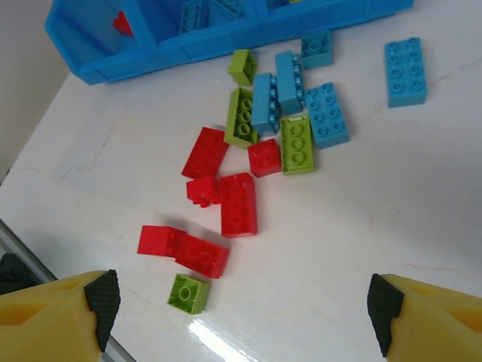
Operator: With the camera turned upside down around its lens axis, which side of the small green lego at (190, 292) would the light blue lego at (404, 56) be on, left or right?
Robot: left
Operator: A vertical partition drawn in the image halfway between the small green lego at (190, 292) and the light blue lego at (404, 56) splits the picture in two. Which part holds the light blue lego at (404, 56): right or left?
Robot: right
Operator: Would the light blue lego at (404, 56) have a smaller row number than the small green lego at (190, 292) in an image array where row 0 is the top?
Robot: yes
